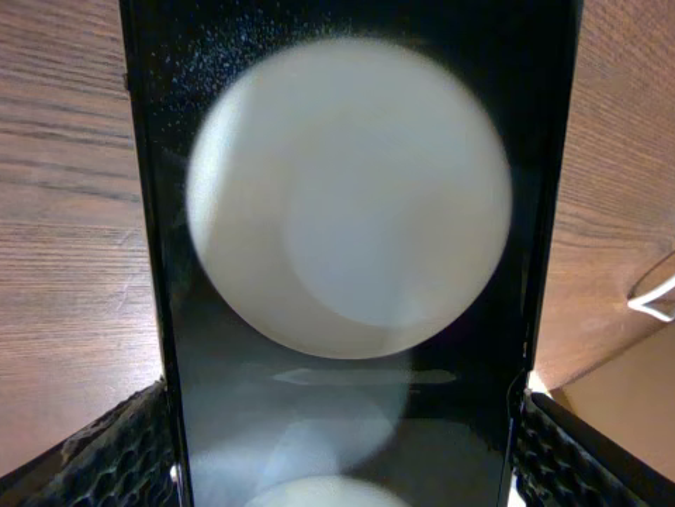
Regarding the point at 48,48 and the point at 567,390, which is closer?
the point at 48,48

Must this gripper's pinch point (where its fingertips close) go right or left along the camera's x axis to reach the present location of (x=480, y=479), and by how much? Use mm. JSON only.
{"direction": "right", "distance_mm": 28}

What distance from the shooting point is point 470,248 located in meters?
0.08

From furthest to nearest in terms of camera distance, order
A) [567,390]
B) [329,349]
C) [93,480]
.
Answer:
[567,390], [329,349], [93,480]

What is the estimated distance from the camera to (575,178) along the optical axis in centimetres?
21.5

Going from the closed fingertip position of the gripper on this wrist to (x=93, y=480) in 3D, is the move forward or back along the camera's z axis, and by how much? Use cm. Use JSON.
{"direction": "back", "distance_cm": 2.9}

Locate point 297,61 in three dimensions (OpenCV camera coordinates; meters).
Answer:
(-0.006, -0.030, 0.070)

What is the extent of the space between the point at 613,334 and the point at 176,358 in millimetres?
637

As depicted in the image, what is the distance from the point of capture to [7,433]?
0.21 meters

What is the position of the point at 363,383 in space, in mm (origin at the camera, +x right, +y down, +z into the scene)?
(5, 25, 89)

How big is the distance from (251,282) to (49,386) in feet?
0.53

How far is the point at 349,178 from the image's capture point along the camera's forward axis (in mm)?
76

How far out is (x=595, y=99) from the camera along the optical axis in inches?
6.79

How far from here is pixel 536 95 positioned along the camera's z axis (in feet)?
0.25

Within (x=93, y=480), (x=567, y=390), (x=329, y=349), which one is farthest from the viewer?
(x=567, y=390)

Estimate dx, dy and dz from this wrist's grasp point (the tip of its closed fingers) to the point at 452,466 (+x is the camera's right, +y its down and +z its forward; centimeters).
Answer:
(2.2, 1.1, 0.0)

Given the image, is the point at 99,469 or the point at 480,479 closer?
the point at 99,469

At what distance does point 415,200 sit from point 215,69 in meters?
0.04

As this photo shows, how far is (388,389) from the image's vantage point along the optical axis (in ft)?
0.29

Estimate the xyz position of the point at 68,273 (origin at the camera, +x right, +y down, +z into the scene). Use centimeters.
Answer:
(-8.5, 0.6, 14.7)

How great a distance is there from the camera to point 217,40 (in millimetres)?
70

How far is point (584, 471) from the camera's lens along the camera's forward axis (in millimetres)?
70

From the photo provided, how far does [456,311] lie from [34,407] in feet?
0.67

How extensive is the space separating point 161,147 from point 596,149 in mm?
196

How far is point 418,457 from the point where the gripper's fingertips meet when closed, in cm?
1.7

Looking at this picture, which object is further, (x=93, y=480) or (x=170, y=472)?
(x=170, y=472)
